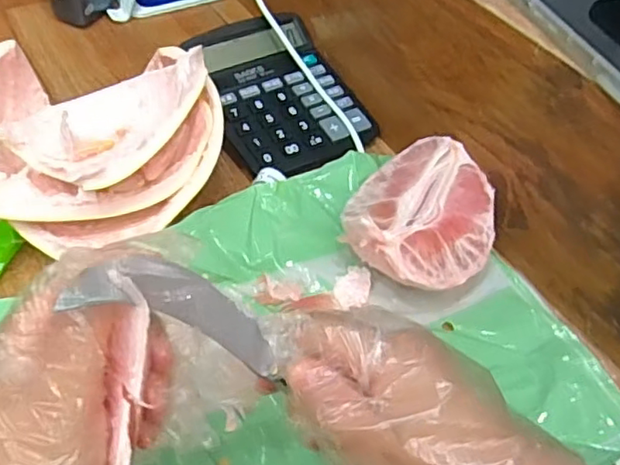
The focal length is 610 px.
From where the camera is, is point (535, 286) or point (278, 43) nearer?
point (535, 286)

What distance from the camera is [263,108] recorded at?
19.26 inches

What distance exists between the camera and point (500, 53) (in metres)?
0.372

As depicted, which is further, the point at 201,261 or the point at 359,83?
the point at 359,83

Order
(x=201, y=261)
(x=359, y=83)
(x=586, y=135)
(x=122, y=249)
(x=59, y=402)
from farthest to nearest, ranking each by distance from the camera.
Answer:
1. (x=359, y=83)
2. (x=201, y=261)
3. (x=586, y=135)
4. (x=122, y=249)
5. (x=59, y=402)

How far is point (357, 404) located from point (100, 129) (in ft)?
0.922

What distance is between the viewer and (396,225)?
37.9 centimetres

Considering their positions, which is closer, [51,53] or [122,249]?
[122,249]

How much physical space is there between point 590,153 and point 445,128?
0.380 ft

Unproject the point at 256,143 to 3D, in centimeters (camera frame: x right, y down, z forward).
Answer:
(-4.1, -6.8, 46.6)

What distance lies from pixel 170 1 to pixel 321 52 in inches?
7.67

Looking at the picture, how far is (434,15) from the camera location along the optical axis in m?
0.404

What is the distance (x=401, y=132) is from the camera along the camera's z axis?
487 millimetres

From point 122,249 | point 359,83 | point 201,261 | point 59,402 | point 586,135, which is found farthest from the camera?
point 359,83

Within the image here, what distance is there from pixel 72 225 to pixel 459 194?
0.845 feet

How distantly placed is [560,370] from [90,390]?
27.1 cm

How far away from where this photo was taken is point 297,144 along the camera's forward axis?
47.4cm

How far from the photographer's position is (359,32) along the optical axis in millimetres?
487

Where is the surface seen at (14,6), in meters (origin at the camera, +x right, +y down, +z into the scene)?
(-0.295, -0.225, 0.597)

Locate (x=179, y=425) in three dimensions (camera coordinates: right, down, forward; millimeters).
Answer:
(-53, 78, 244)

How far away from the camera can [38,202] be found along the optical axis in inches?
14.35

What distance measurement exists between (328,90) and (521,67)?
186mm

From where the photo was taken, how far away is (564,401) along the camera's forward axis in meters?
0.356
